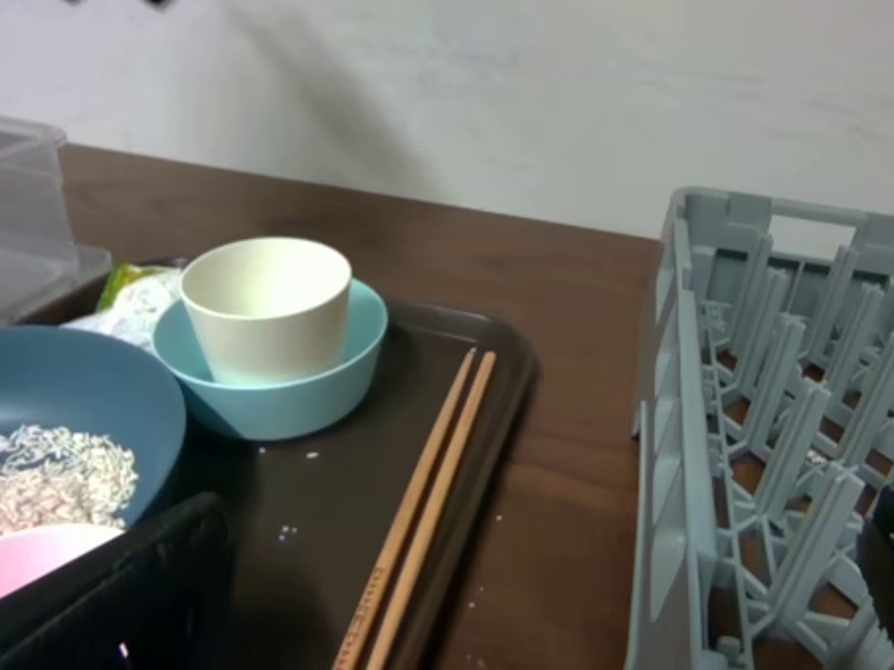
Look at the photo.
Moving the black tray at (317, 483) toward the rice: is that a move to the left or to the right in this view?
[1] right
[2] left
[2]
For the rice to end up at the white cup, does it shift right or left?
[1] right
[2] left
[1]
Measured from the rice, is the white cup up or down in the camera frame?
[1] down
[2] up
[2]
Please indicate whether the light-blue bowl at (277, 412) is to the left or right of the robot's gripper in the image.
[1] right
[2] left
[2]
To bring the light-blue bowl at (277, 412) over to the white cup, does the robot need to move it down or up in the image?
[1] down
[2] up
[2]
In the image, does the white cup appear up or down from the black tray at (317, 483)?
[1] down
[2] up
[2]
